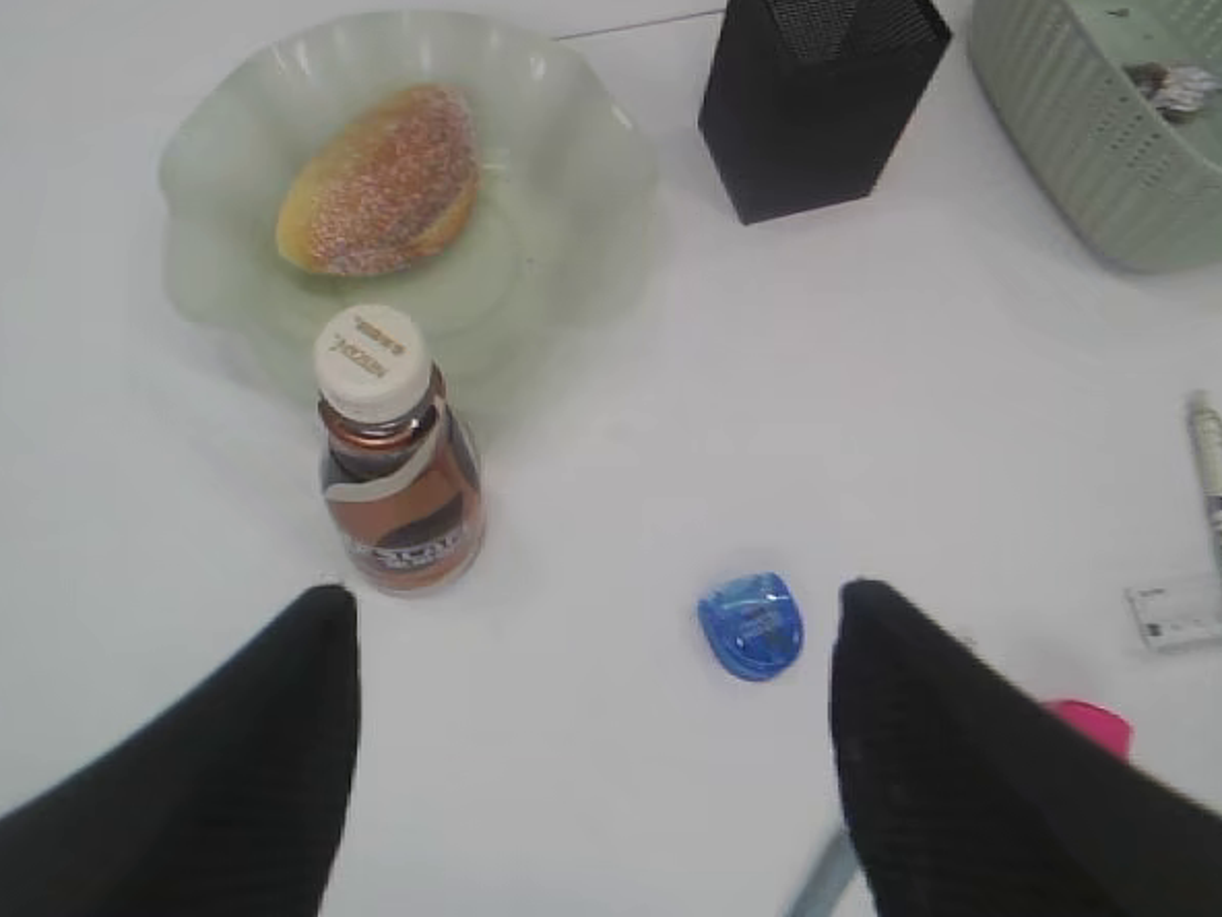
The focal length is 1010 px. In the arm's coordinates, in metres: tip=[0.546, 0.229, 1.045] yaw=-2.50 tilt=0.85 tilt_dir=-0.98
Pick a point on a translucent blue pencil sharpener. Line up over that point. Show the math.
Translucent blue pencil sharpener: at (752, 626)
Spot straight below the gripper: (538, 838)
Error right in the image ≈ 0.082 m
Error up in the image ≈ 0.076 m
Image right, in the arm's axes = (cos(yaw), sin(yaw)) = (cos(-2.50), sin(-2.50)) = (-0.801, -0.598)
Image up, in the arm's axes = (-sin(yaw), cos(yaw)) = (0.598, -0.801)
Move = error right × image right + error up × image up = 0.082 × (-0.801, -0.598) + 0.076 × (0.598, -0.801) = (-0.020, -0.110) m
Target = tip + move = (0.546, 0.229) + (-0.020, -0.110) = (0.526, 0.119) m
Length of the move = √((-0.020)² + (-0.110)²) = 0.112 m
Lined up already (within 0.02 m)? 0.112 ≥ 0.02, so no
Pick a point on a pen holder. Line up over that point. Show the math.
Pen holder: at (834, 38)
Spot straight below the gripper: (538, 838)
Error right in the image ≈ 0.132 m
Error up in the image ≈ 0.352 m
Image right, in the arm's axes = (cos(yaw), sin(yaw)) = (cos(-2.50), sin(-2.50)) = (-0.801, -0.598)
Image up, in the arm's axes = (-sin(yaw), cos(yaw)) = (0.598, -0.801)
Move = error right × image right + error up × image up = 0.132 × (-0.801, -0.598) + 0.352 × (0.598, -0.801) = (0.105, -0.361) m
Target = tip + move = (0.546, 0.229) + (0.105, -0.361) = (0.651, -0.132) m
Length of the move = √(0.105² + (-0.361)²) = 0.376 m
Lined up already (within 0.02 m)? 0.376 ≥ 0.02, so no
